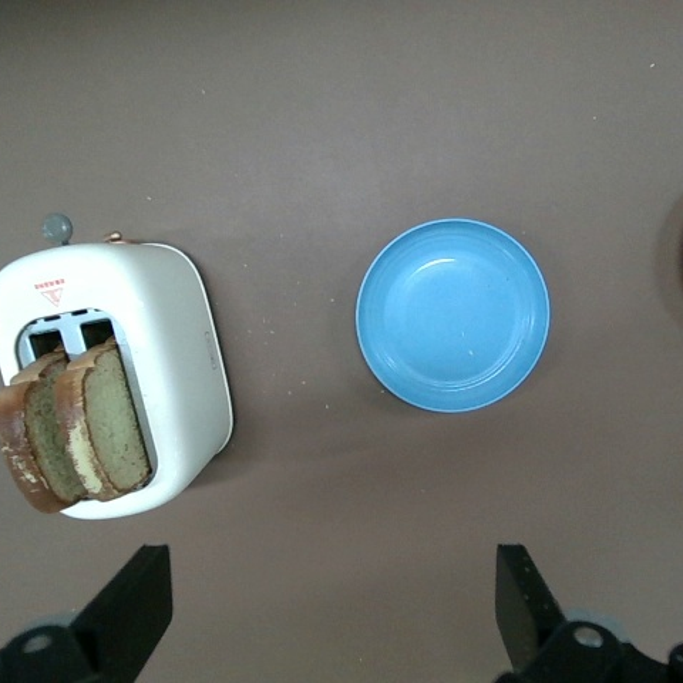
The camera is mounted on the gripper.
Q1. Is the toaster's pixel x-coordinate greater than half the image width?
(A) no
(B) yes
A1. (A) no

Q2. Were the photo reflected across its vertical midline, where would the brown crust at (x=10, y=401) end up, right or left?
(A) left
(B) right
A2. (B) right

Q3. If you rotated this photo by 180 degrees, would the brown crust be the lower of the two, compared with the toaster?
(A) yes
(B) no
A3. (B) no

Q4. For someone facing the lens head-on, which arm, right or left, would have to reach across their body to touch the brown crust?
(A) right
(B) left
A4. (B) left

